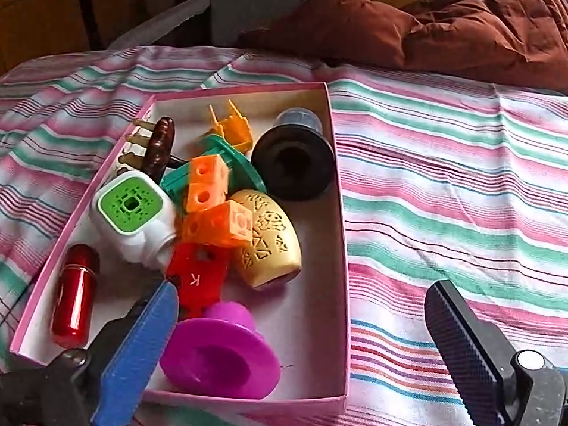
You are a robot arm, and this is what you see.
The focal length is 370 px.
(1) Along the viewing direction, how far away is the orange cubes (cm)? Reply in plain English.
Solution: Depth: 21.1 cm.
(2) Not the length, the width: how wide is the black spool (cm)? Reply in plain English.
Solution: That'd be about 5.2 cm.
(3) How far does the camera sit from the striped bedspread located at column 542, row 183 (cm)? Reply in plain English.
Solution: Depth: 28.3 cm.
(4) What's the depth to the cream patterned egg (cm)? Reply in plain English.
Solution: 20.6 cm, roughly.
